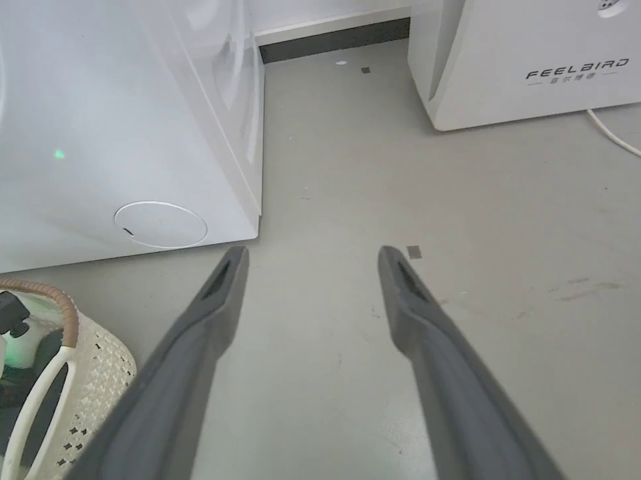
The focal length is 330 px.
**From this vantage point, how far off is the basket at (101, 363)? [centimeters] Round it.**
33cm

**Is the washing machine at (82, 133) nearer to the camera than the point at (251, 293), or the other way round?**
the washing machine at (82, 133)

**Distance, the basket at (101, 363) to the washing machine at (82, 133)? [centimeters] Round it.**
23cm

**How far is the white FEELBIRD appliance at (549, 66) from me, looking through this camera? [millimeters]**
460mm

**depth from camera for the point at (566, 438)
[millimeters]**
332mm

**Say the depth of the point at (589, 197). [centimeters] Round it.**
47cm

